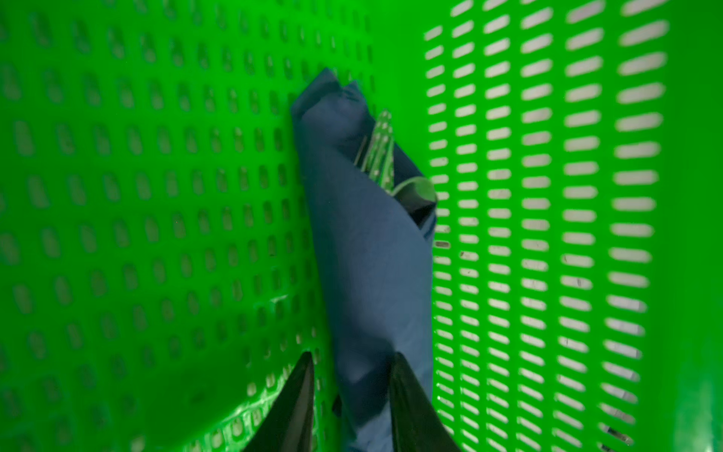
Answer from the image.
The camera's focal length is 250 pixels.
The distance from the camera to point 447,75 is 10.7cm.
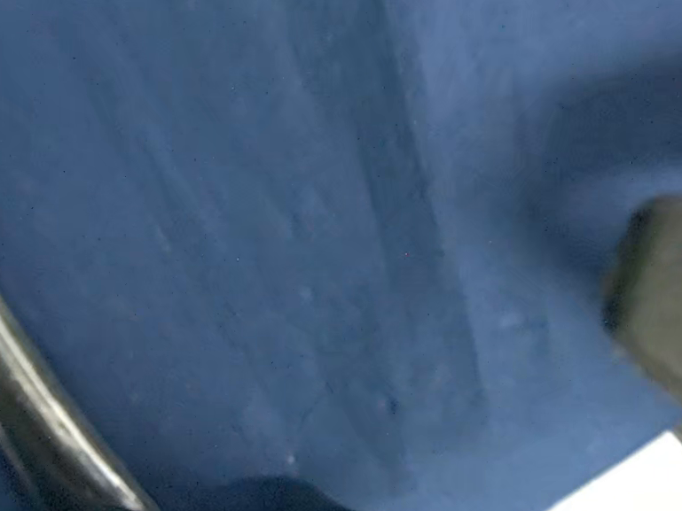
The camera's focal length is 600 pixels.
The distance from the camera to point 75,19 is 6.9cm.
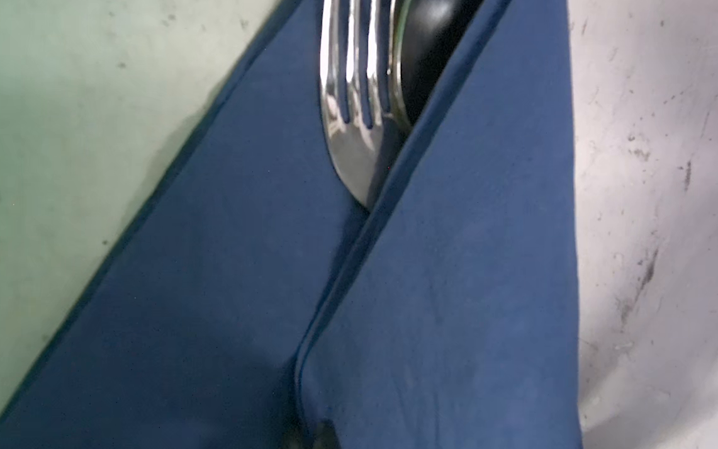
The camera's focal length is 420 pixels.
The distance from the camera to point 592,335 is 15.9cm.
